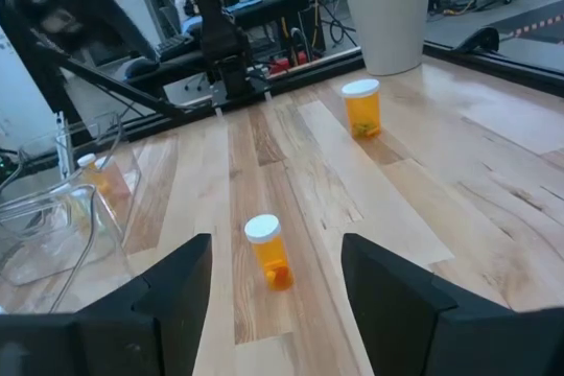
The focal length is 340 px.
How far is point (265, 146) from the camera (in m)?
0.60
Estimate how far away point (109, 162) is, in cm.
54.6
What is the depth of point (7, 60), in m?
3.47
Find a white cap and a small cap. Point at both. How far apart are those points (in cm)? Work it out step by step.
White cap: pixel (261, 229), depth ≈ 27.2 cm
Small cap: pixel (89, 157), depth ≈ 57.1 cm
Gap in the image plane ≈ 29.0 cm
Depth gap = 57.1 - 27.2 = 29.9 cm
Total distance = sqrt(gap in the image plane^2 + depth gap^2) = sqrt(29.0^2 + 29.9^2) = 41.7 cm
